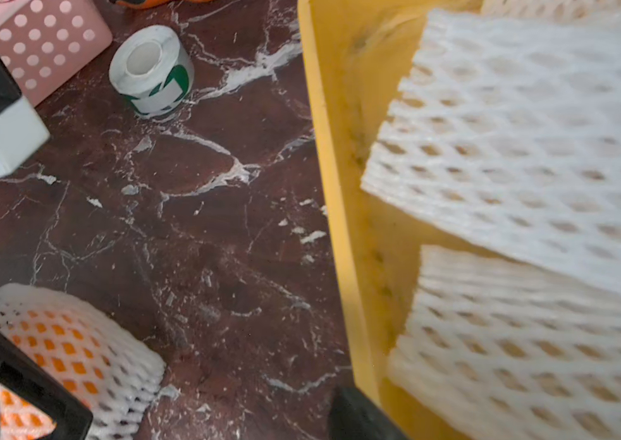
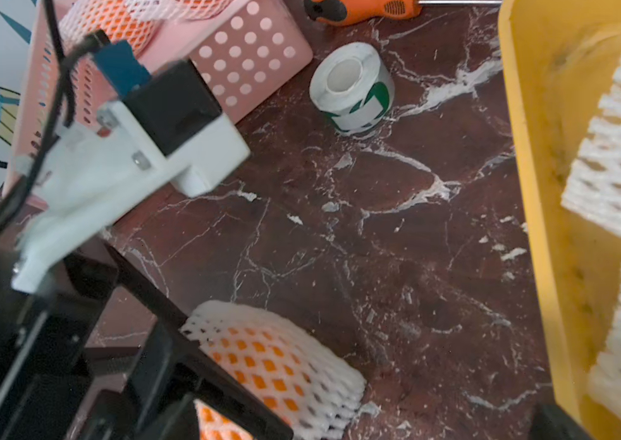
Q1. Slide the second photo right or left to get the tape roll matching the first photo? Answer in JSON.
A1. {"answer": "left"}

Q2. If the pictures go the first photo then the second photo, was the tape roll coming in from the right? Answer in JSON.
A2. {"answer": "no"}

